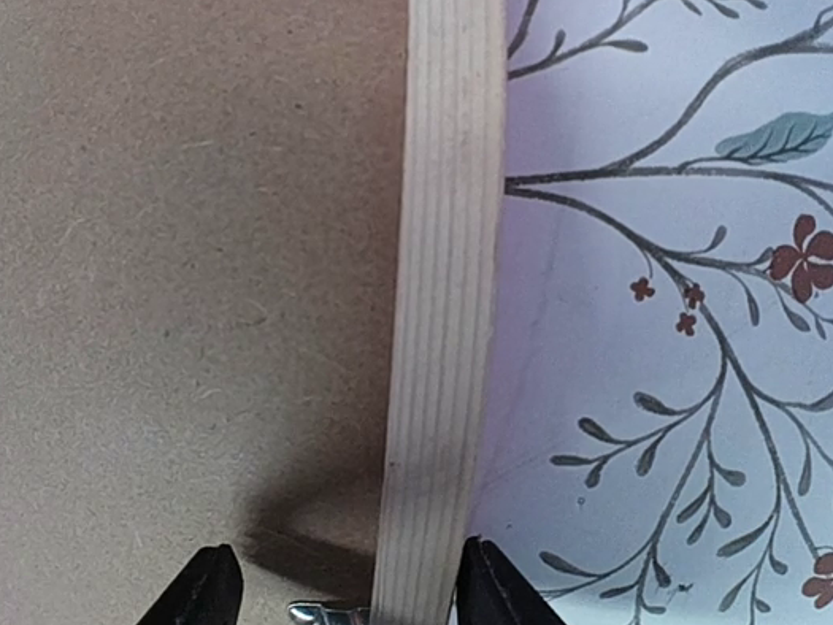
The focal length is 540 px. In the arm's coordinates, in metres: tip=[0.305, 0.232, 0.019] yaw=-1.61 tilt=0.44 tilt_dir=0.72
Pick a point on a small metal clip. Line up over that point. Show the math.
Small metal clip: at (346, 622)
Where the gripper would land: (363, 537)
Offset right in the picture ≈ -0.003 m
Offset up in the picture ≈ -0.025 m
Picture right, in the arm's axes = (cos(yaw), sin(yaw)) = (cos(-1.61), sin(-1.61)) = (-0.039, -0.999)
Picture up, in the arm's axes = (-sin(yaw), cos(yaw)) = (0.999, -0.039)
Move = offset right · picture right + offset up · picture up = -0.003 · (-0.039, -0.999) + (-0.025) · (0.999, -0.039) = (-0.025, 0.004) m
Target = tip + move = (0.305, 0.232) + (-0.025, 0.004) = (0.280, 0.236) m
Distance to move = √((-0.025)² + 0.004²) = 0.025 m
Lined up before the move (within 0.02 m)? 0.025 ≥ 0.02, so no
